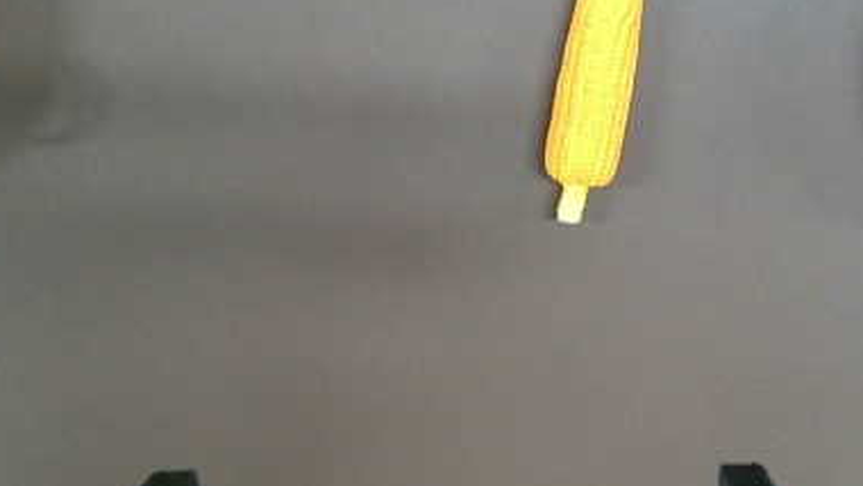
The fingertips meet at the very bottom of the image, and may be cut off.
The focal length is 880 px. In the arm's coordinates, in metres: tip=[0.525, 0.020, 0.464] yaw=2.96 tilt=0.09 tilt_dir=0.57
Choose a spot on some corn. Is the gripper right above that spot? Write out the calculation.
Corn: at (584, 139)
Where the gripper would land: (544, 127)
Error right in the picture ≈ 0.028 m
Error up in the picture ≈ -0.002 m
Picture right, in the arm's axes = (cos(yaw), sin(yaw)) = (cos(2.96), sin(2.96)) = (-0.984, 0.181)
Picture up, in the arm's axes = (-sin(yaw), cos(yaw)) = (-0.181, -0.984)
Move = error right × picture right + error up × picture up = 0.028 × (-0.984, 0.181) + (-0.002) × (-0.181, -0.984) = (-0.027, 0.007) m
New position = tip + move = (0.525, 0.020) + (-0.027, 0.007) = (0.498, 0.027) m
Length of the move = √((-0.027)² + 0.007²) = 0.028 m
Lined up (within 0.02 m)? 0.028 ≥ 0.02, so no
